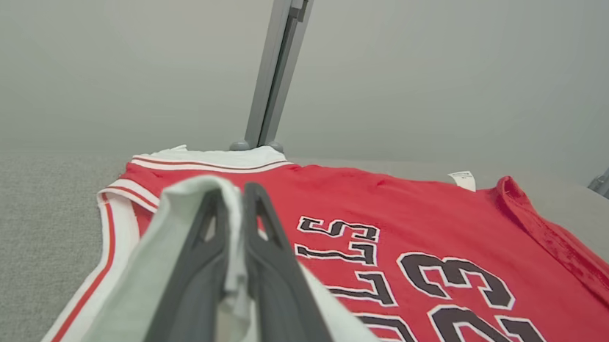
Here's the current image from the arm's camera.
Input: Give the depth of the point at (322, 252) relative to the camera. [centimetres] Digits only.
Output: 27.0
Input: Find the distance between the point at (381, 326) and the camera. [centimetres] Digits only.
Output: 22.4
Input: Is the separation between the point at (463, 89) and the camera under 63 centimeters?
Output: No
